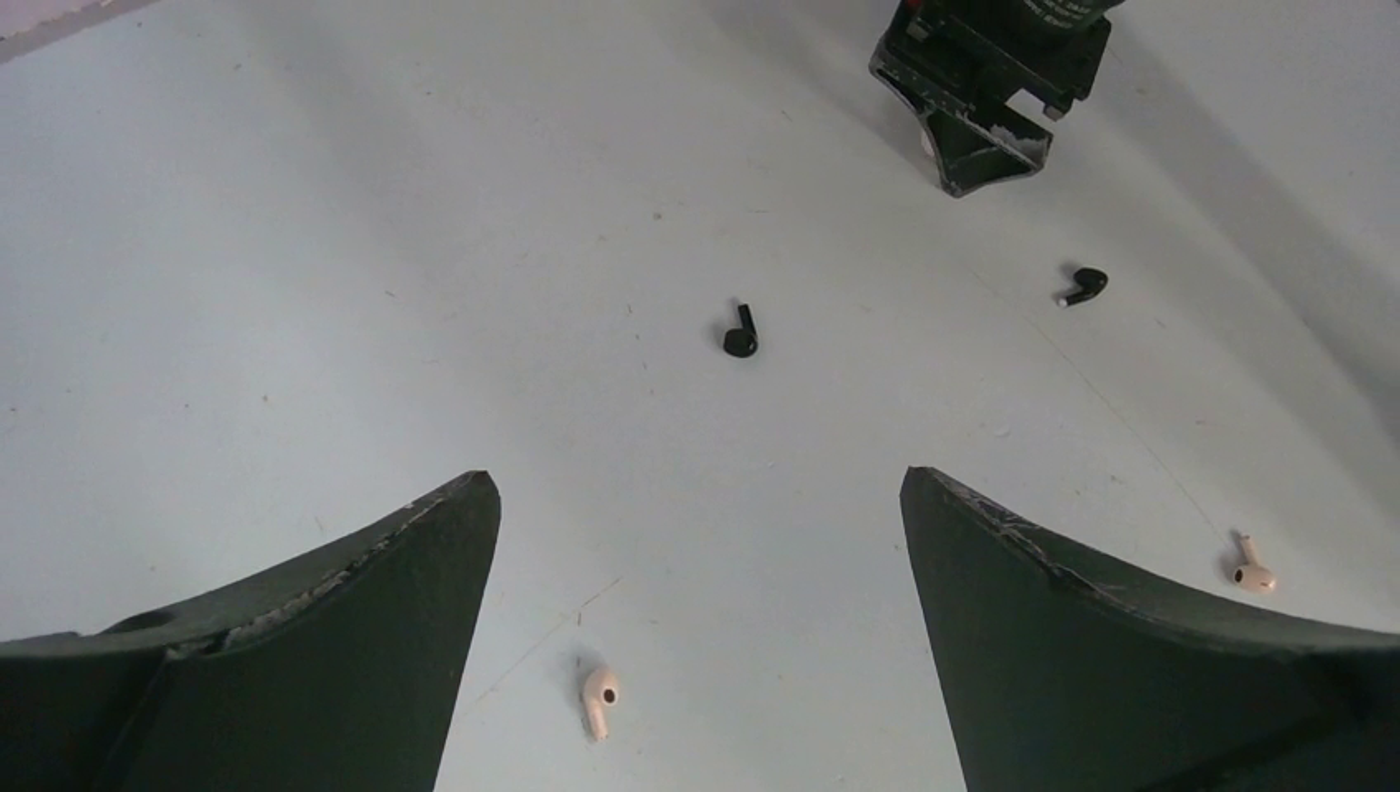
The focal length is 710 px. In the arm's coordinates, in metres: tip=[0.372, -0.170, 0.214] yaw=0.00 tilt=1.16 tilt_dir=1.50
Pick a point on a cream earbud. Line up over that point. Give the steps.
Cream earbud: pixel (600, 685)
Going straight down, the gripper lands at: (642, 552)
Offset right in the image ≈ -0.019 m
Offset up in the image ≈ -0.058 m
Image right, in the arm's axes = (cos(yaw), sin(yaw)) = (cos(0.00), sin(0.00)) = (1.000, 0.000)
Image up, in the arm's axes = (-sin(yaw), cos(yaw)) = (0.000, 1.000)
Move = offset right · image right + offset up · image up = -0.019 · (1.000, 0.000) + (-0.058) · (0.000, 1.000) = (-0.019, -0.058) m
Target = tip + move = (0.372, -0.170) + (-0.019, -0.058) = (0.353, -0.228) m
Distance to move = √((-0.019)² + (-0.058)²) = 0.061 m
Lined up already (within 0.02 m)? 0.061 ≥ 0.02, so no
